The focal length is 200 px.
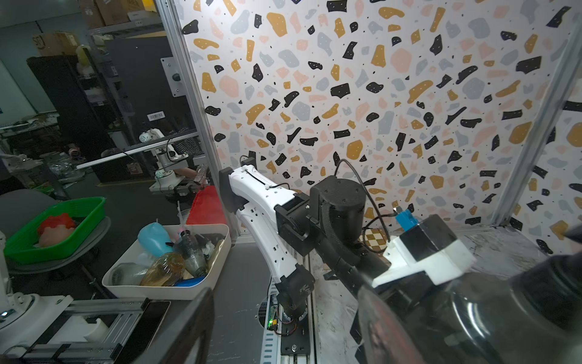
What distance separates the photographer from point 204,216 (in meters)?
0.83

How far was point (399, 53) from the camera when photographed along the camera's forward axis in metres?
0.57

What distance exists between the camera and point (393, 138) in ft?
2.20

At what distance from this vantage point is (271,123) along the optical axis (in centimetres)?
66.1

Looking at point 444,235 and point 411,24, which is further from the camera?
point 411,24

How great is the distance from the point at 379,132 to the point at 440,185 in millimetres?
306

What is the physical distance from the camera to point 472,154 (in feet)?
2.21

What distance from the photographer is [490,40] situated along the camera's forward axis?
1.770 ft

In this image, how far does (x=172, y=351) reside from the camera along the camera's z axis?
6.1 cm

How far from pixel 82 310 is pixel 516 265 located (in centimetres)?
132.1

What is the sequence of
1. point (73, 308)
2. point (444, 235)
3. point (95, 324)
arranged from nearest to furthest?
point (444, 235)
point (95, 324)
point (73, 308)

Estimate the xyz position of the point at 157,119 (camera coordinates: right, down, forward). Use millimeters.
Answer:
(-453, -201, 711)

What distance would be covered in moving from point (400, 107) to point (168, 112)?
30.52 inches

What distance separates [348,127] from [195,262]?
0.66 m

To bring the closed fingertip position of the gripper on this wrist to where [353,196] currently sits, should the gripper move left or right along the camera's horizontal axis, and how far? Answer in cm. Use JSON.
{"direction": "right", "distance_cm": 8.0}

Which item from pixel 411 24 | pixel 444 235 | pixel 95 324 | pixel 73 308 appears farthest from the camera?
pixel 73 308

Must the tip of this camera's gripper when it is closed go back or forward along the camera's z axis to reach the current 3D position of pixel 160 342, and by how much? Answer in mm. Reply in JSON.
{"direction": "back", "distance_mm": 31}

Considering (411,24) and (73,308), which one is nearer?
(411,24)

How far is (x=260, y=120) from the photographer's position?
2.152 feet

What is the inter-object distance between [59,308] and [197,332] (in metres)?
0.91

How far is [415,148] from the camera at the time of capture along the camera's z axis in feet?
2.23

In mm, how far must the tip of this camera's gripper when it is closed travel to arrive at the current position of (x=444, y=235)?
173

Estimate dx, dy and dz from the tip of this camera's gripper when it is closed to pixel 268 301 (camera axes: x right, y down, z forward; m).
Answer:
(-0.053, 0.278, 0.498)

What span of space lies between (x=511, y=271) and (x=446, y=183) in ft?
0.93

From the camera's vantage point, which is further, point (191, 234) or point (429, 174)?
point (191, 234)

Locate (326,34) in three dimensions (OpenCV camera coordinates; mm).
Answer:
(107, -372, 555)

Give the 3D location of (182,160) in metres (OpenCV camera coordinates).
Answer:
(-0.400, -0.071, 0.781)
